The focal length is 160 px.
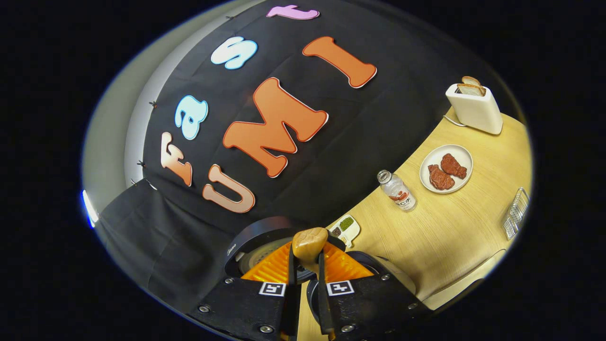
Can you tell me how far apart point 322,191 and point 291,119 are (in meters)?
0.365

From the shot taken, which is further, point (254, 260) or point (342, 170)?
point (342, 170)

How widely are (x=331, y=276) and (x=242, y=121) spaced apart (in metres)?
0.602

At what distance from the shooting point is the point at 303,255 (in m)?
0.109

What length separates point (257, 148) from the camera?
578 millimetres

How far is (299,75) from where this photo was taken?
42.9 cm

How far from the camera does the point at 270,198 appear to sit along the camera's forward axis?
27.42 inches

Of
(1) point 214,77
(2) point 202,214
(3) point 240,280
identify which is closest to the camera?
(3) point 240,280

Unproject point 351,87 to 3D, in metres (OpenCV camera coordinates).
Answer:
(0.167, -0.348, 0.438)

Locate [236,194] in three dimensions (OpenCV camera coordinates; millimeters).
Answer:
(-358, 123, 729)

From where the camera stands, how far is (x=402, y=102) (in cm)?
43.6

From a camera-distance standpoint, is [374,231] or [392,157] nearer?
[374,231]

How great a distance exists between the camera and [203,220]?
890 mm

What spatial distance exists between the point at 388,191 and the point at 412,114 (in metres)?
0.396

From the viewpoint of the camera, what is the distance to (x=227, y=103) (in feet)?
1.600

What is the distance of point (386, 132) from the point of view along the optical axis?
0.505 metres

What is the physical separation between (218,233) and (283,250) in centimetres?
112.3
